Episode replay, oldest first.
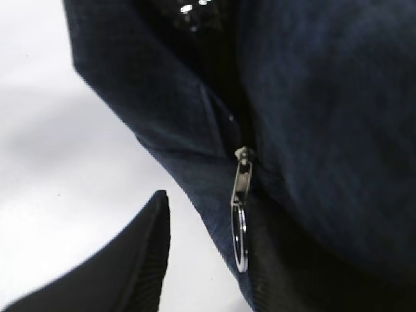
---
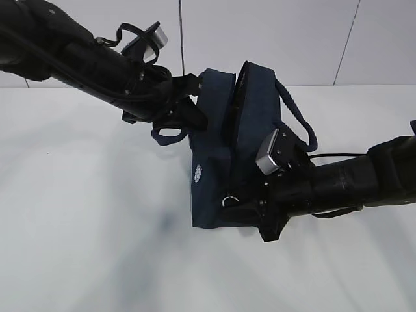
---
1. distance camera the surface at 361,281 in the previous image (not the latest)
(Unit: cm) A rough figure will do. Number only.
7
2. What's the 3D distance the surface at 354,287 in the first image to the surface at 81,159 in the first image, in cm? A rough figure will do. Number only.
20
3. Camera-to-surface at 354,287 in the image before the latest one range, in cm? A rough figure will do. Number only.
6
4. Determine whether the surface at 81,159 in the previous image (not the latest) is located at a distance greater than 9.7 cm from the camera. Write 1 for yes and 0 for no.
1
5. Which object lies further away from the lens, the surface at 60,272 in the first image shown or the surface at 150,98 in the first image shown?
surface at 60,272 in the first image shown
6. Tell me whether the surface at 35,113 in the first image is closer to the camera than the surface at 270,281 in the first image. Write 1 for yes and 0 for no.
0
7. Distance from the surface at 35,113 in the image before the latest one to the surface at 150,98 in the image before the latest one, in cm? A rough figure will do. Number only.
21
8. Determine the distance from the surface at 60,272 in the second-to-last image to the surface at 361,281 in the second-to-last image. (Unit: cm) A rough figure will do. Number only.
17
